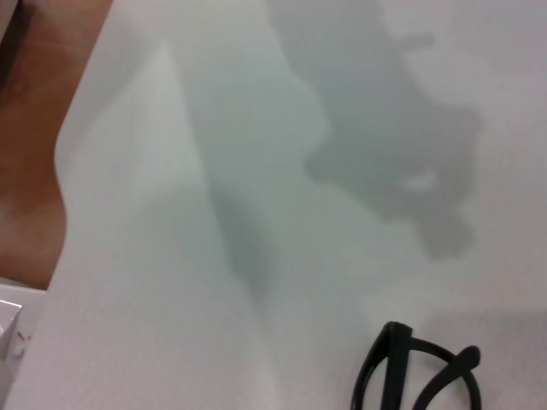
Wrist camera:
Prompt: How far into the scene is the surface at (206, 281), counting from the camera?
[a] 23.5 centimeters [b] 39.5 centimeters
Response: [a]

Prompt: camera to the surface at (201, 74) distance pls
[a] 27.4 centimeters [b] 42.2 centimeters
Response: [a]

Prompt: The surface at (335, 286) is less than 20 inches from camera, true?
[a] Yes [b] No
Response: [a]

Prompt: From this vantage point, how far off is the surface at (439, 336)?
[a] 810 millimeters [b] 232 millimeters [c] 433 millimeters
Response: [b]

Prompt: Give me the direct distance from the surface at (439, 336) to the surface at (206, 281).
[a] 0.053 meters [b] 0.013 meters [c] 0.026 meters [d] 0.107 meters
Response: [d]

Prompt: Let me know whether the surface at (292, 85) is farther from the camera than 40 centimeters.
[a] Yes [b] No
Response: [b]

